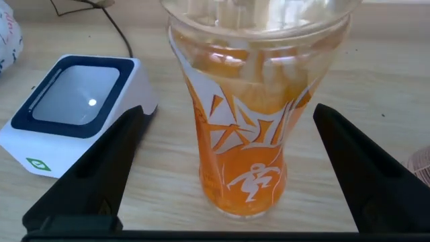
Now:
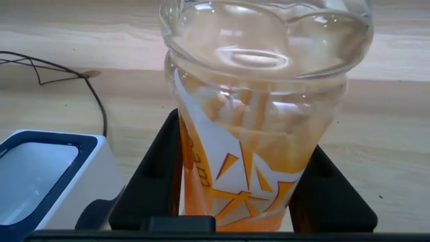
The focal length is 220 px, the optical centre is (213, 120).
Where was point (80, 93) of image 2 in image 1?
[99, 24]
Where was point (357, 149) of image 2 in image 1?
[369, 75]
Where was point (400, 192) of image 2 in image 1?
[400, 112]
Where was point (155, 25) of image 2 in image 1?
out of view
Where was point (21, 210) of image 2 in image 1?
[87, 115]
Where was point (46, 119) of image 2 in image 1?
[75, 50]
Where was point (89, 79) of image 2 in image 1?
[106, 9]
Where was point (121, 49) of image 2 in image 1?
out of view
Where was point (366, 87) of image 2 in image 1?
[393, 13]
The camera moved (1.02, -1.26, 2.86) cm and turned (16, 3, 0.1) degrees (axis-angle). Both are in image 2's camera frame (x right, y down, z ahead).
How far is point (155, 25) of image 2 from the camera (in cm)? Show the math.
Same point in image 1: out of view, so can't triangulate
Estimated depth ≈ 41.5 cm
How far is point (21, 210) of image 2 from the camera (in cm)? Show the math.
Same point in image 1: (87, 115)
Lens distortion: small
Without the rotation = (87, 115) rotated by (-16, -3, -0.1) degrees = (67, 179)
Disparity in x = 67 − 21 = 46 px
Pixels from centre = 67 − 213 = -146 px
Depth = (focal length × move right − pixels from centre × move ahead) / disparity = (220 × 1.02 − (-146) × 2.86) / 46 = (224.4 − (-417.56)) / 46 = 641.96 / 46 = 14.0 cm
